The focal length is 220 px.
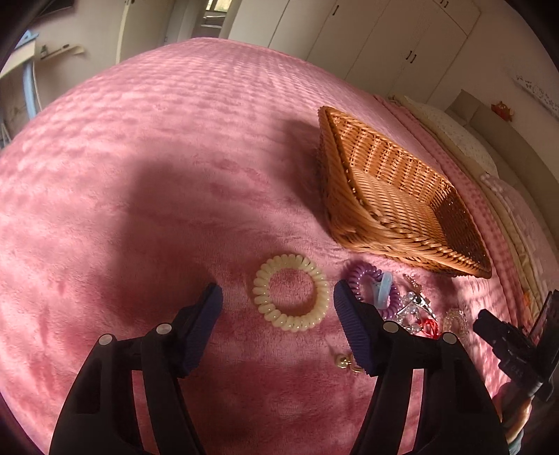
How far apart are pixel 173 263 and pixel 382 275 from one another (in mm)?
165

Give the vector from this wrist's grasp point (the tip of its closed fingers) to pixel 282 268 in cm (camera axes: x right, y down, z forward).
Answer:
(0.2, -0.9, 1.6)

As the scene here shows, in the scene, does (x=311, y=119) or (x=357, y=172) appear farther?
(x=311, y=119)

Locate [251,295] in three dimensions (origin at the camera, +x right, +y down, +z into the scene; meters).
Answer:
(-0.017, 0.039, 0.128)

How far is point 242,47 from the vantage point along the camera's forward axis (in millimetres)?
712

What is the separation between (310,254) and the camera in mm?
163

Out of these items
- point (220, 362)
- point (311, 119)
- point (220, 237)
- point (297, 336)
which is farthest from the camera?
point (311, 119)

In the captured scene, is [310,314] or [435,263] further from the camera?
[435,263]

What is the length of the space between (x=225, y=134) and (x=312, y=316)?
0.651 ft

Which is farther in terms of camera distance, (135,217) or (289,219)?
(289,219)

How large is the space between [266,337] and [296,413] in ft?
0.17

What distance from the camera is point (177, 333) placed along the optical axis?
2.72 inches

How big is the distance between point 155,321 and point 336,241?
0.15 meters

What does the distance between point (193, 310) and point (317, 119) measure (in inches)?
14.23

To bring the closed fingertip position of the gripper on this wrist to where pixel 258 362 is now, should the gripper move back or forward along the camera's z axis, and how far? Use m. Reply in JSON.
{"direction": "back", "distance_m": 0.026}

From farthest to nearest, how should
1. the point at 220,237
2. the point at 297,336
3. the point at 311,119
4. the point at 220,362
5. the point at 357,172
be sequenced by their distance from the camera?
the point at 311,119
the point at 357,172
the point at 220,237
the point at 297,336
the point at 220,362

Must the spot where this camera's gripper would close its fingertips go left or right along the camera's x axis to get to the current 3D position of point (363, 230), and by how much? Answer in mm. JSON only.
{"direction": "right", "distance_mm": 54}

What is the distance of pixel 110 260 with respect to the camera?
102 millimetres

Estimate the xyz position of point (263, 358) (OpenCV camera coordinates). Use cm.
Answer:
(-0.9, 7.2, 10.7)

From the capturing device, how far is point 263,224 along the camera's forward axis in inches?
6.42

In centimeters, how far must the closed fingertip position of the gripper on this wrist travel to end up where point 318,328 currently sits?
3.9

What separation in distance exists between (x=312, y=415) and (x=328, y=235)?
142 millimetres

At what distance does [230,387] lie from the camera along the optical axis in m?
0.09

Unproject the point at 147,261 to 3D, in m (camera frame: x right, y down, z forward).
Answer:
(-0.081, 0.018, 0.113)

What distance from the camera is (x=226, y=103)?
262 mm

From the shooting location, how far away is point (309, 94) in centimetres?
43.9

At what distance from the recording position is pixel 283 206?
18.2cm
